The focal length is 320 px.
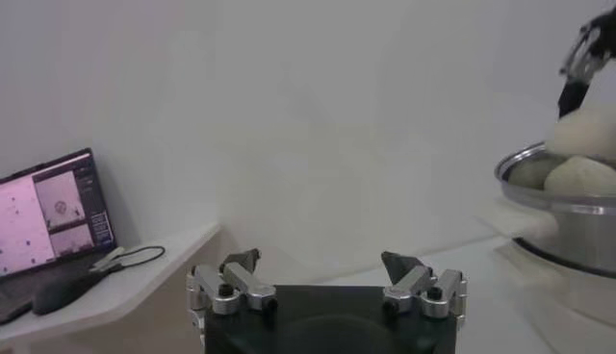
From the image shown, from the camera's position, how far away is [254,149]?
701 millimetres

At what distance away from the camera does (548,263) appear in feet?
1.03

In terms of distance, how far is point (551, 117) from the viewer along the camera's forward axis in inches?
23.94

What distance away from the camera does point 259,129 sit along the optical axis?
0.69 meters

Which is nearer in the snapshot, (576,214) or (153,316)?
(576,214)

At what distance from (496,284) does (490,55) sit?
1.383 feet

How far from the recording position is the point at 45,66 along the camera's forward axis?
72.9cm

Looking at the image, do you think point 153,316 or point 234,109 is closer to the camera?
point 234,109

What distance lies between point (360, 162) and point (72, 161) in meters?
0.67

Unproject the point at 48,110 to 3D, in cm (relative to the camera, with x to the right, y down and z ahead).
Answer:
(-62.4, -16.3, 74.9)

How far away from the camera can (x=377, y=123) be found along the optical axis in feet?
2.15

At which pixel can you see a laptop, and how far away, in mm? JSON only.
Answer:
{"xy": [52, 216], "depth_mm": 759}

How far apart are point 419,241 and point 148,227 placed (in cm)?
63.9

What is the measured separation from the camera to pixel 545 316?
363 mm

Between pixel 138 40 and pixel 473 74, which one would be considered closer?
pixel 473 74

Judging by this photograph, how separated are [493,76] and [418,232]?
0.35 meters

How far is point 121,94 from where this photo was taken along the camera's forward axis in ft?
2.35

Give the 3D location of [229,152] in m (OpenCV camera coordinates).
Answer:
(-0.179, -0.058, 0.710)
